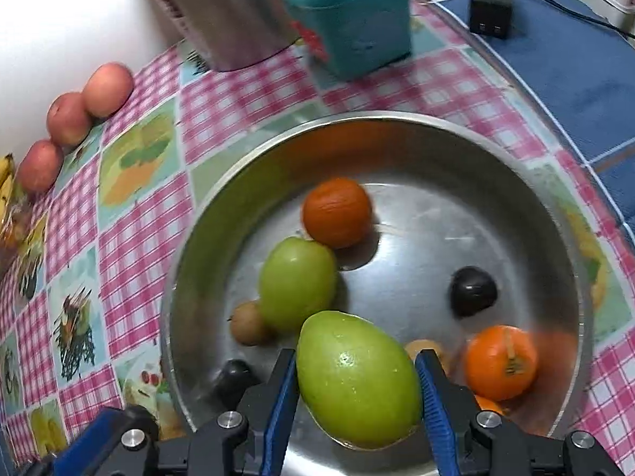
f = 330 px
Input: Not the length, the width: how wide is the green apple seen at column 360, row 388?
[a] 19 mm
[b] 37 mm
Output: [b]
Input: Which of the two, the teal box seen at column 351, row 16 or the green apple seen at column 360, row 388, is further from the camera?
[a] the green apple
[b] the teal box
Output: [b]
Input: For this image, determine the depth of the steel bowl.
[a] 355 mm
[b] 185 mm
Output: [b]
